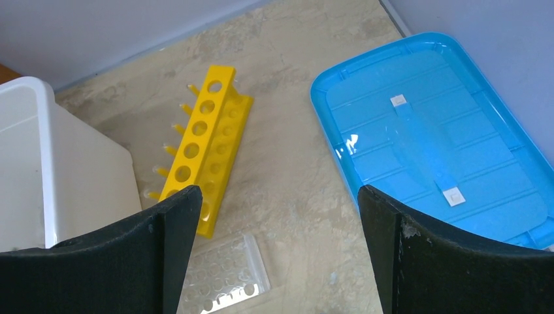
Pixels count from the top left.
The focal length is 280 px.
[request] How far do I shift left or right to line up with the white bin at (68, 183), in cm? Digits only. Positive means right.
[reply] -22.8
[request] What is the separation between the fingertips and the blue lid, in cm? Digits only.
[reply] 32.2
